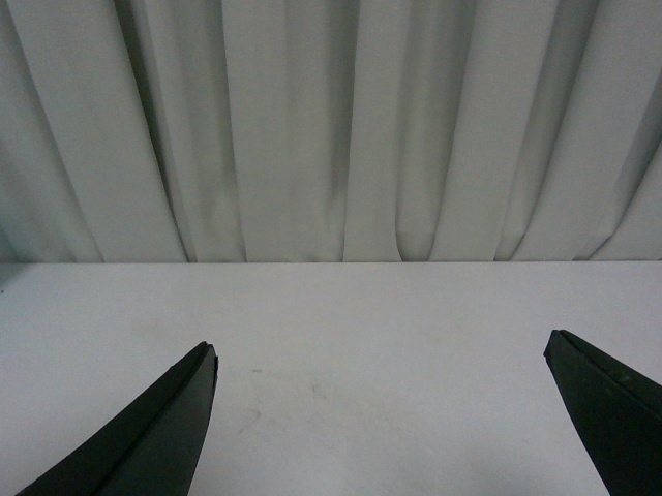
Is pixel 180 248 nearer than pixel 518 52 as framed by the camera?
No

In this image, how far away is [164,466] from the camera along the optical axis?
78mm

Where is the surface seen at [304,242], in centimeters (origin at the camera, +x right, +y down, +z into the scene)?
(-3.5, -1.4, 53.4)

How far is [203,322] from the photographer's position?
49.8 centimetres

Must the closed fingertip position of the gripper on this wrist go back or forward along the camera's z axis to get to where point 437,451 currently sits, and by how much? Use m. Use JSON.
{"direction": "forward", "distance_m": 0.250}

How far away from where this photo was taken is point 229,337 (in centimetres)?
47.6

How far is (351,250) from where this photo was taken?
1.753ft

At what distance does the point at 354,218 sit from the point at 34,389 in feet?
1.261

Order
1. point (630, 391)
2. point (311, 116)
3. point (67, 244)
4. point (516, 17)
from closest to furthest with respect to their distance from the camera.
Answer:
point (630, 391) < point (516, 17) < point (311, 116) < point (67, 244)

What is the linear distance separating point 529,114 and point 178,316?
0.460 metres

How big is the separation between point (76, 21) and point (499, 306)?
560 mm

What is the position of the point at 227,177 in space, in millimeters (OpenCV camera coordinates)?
(-122, -89, 482)

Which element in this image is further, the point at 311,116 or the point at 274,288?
the point at 274,288

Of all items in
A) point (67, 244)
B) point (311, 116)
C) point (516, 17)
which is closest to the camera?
point (516, 17)

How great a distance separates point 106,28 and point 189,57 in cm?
7.9

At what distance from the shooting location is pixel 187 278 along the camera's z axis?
577 millimetres

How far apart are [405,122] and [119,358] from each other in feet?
1.319

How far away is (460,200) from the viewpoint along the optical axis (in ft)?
1.600

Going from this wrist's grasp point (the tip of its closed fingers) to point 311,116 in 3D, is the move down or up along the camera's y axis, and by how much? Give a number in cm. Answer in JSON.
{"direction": "up", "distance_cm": 16.9}

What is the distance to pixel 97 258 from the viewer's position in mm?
549

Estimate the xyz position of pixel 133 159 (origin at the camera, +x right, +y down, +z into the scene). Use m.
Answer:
(-0.224, -0.106, 0.466)

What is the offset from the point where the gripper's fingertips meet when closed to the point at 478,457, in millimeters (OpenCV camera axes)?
(116, 151, 245)

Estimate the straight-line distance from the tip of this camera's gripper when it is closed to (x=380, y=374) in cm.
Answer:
34.2

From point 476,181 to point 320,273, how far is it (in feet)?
0.802

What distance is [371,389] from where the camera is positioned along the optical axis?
40.8cm

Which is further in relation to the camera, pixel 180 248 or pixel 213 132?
pixel 180 248

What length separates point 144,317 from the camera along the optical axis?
1.661 feet
